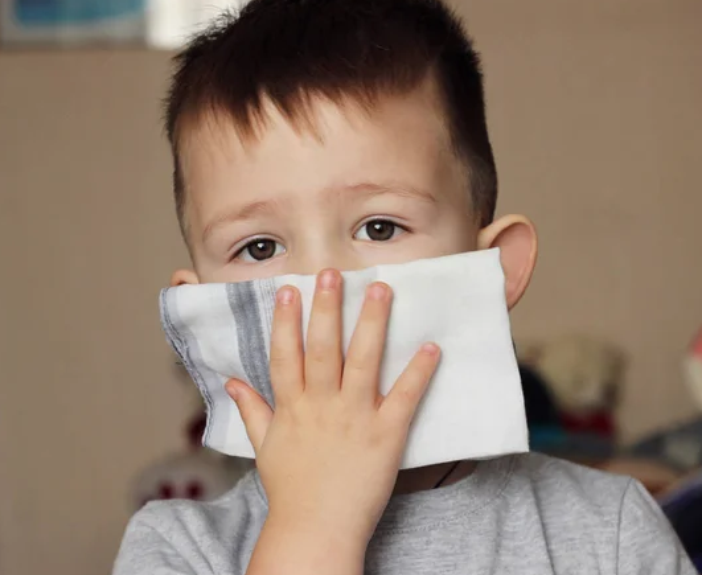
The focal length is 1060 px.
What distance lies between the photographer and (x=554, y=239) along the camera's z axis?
2902 mm

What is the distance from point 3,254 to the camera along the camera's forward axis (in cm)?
289

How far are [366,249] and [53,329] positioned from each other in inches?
87.9

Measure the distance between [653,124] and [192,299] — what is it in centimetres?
233

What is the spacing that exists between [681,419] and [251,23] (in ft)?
7.23

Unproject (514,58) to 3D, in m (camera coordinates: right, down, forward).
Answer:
(0.45, -0.63, 2.91)

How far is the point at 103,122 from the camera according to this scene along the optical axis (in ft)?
9.45

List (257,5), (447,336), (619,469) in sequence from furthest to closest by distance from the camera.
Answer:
(619,469) > (257,5) > (447,336)

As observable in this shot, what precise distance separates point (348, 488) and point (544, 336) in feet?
7.22

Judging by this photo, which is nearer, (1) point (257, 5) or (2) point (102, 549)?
(1) point (257, 5)

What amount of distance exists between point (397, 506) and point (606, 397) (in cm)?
197

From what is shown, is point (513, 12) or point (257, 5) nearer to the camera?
point (257, 5)

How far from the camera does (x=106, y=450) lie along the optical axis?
2.89 metres

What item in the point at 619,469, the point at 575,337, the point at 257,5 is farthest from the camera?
the point at 575,337

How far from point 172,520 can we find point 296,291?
265 millimetres

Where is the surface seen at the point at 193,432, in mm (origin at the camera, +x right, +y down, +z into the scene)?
(-394, 365, 2659)

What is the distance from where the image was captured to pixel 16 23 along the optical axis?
2.90 m

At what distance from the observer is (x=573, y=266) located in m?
2.90

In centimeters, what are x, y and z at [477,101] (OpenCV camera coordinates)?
(12, -17, 99)

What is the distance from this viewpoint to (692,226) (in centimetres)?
287

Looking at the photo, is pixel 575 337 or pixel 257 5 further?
pixel 575 337

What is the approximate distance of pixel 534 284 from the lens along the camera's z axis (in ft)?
9.50

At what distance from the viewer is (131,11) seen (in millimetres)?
2910
